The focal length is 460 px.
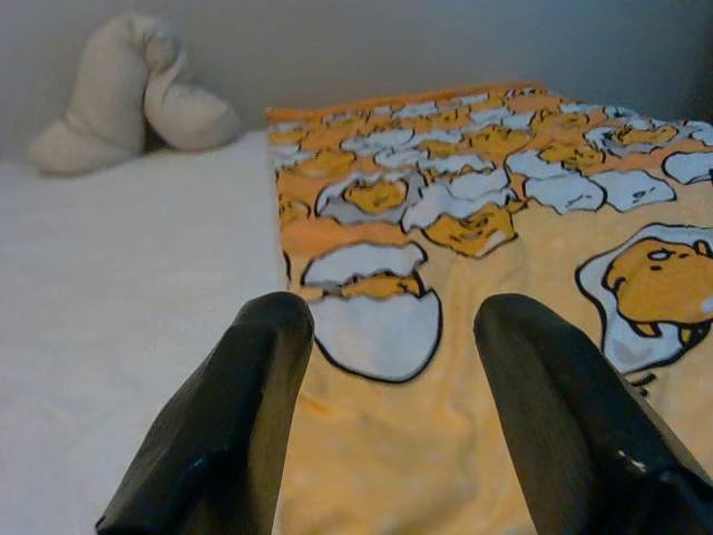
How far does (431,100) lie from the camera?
1186 mm

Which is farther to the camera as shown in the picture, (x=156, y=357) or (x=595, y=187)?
(x=595, y=187)

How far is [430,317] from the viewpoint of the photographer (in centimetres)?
40.2

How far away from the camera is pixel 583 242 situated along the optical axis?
49.5cm

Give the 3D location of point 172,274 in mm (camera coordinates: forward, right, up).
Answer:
(559, -234, -5)

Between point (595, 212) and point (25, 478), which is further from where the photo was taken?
point (595, 212)

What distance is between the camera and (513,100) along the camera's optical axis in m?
1.114

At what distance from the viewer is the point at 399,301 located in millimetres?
423

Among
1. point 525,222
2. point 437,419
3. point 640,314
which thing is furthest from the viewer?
point 525,222

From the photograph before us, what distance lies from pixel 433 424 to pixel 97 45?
1048 millimetres

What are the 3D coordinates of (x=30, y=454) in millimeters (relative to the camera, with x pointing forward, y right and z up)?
(344, -252, -139)

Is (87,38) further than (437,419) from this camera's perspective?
Yes

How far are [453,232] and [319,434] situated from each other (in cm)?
32.1

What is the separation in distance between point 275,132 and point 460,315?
0.829 metres

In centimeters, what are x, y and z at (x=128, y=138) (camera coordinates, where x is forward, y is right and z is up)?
(102.5, -53.0, 30.0)

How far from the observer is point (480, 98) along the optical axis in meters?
1.160

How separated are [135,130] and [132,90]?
8.8cm

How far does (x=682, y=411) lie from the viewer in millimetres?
300

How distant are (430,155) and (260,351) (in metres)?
0.790

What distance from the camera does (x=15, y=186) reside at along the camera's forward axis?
37.45 inches

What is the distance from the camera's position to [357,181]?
2.428 feet

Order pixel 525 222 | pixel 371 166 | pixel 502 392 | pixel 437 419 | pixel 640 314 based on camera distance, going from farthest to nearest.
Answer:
pixel 371 166
pixel 525 222
pixel 640 314
pixel 437 419
pixel 502 392

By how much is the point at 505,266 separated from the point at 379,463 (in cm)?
26.2
